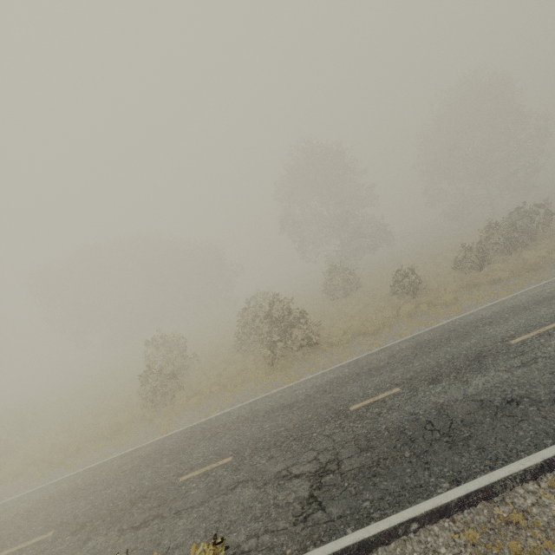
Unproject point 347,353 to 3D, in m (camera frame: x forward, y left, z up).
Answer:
(13.97, -3.51, -3.82)

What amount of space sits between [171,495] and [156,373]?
9.03m

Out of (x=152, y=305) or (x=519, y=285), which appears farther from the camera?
(x=152, y=305)

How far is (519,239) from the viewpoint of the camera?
1961cm

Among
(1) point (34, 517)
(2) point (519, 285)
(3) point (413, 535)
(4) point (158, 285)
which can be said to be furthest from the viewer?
(4) point (158, 285)

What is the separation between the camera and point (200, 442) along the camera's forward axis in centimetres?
1046

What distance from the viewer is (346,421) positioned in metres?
8.55

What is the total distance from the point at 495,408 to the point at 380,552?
14.6 ft

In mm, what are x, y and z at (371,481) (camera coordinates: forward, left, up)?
(6316, -2142, -4648)

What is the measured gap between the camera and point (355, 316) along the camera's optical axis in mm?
18625

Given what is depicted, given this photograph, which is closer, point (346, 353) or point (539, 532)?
point (539, 532)

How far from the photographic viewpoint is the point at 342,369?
12000mm

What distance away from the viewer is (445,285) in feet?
59.1

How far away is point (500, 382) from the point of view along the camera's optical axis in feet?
25.4

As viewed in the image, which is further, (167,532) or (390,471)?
(167,532)

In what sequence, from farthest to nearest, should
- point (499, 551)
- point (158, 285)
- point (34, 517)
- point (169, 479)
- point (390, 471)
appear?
point (158, 285) → point (34, 517) → point (169, 479) → point (390, 471) → point (499, 551)

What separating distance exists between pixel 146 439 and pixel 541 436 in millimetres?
14289

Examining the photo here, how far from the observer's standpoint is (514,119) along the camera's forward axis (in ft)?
104

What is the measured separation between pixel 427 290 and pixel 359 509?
50.2 feet

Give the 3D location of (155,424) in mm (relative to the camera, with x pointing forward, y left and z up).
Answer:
(14195, 6233, -7519)

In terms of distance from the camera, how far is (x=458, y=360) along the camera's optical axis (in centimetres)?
944
